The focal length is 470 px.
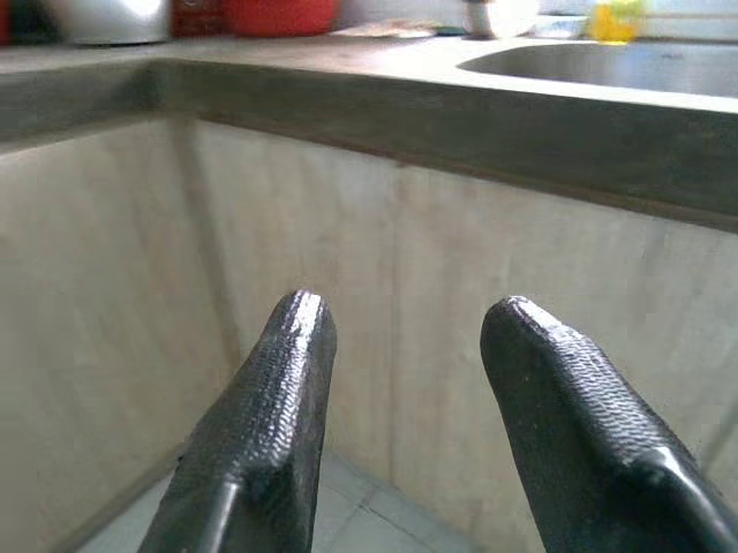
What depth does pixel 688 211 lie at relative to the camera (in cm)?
37.4

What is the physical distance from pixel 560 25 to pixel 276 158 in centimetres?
53.7

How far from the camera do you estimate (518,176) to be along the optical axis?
44.9cm

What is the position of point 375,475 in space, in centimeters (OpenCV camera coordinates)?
(1.5, 40.8, 93.0)

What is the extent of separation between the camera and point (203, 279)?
0.895 meters

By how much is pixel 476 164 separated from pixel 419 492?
0.655 meters

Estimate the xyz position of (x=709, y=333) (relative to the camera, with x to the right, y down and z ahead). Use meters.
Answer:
(0.306, 0.056, 0.415)

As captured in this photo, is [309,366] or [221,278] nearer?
[309,366]

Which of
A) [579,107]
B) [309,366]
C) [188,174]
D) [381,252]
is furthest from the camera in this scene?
[188,174]

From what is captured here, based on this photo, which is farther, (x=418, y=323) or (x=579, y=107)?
(x=418, y=323)

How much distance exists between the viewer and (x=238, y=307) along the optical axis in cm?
94.9

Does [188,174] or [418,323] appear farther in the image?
[188,174]

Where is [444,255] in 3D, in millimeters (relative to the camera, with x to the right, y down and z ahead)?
(92, -19, 558)

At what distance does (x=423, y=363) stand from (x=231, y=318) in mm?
476

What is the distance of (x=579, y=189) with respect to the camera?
1.372 feet

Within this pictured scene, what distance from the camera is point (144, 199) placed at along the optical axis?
0.763 metres

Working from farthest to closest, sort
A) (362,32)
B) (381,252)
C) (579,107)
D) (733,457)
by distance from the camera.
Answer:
(362,32) > (381,252) > (733,457) > (579,107)

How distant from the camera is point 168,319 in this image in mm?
861

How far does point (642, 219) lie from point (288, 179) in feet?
1.481

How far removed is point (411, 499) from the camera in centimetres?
89.1

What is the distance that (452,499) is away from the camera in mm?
804

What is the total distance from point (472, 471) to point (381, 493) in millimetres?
262

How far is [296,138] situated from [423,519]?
2.361 ft
